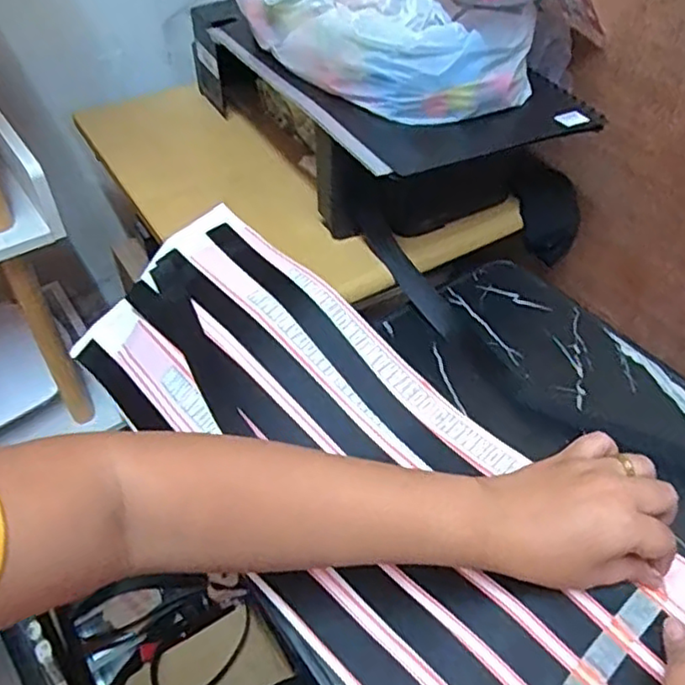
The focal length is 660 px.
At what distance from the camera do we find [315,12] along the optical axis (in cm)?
59.1

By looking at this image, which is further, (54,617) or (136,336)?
(54,617)

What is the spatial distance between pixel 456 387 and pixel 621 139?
329mm

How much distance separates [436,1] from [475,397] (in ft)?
1.129

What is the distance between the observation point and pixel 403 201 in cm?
62.5

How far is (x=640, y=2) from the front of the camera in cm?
59.0

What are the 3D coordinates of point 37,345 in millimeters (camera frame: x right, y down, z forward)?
(-420, 4, 923)

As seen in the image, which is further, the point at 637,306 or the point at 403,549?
the point at 637,306

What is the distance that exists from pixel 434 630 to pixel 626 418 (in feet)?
0.797

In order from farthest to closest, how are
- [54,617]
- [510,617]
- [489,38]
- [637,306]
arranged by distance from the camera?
[54,617] > [637,306] > [489,38] > [510,617]

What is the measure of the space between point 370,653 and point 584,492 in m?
0.167

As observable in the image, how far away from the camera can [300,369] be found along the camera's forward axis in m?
0.556

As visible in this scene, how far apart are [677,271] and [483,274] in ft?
0.673

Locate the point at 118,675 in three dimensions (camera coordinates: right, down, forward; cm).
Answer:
(-30.8, 45.8, 92.7)

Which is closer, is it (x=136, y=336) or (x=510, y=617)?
(x=510, y=617)

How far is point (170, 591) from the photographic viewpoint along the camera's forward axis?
0.997 m

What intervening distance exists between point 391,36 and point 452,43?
0.052 m

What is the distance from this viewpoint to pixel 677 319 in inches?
27.46

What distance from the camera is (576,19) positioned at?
0.637 meters

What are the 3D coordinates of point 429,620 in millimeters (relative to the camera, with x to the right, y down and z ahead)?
(56, 180, 428)

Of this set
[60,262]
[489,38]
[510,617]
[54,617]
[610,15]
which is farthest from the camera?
[60,262]

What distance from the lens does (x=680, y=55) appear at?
585 mm

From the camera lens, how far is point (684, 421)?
21.20 inches
